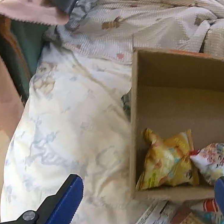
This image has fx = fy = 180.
**Question:** Say whether the cardboard box at [207, 80] sits closer to the lens than the bed at [75, 130] does. (yes/no)
**Answer:** yes

**Question:** Say whether the point at [79, 193] sits closer to the lens than the point at [54, 125] does. (yes/no)
**Answer:** yes

**Question:** Say whether the point at [110, 49] sits closer to the lens than the point at [192, 213] does. (yes/no)
**Answer:** no

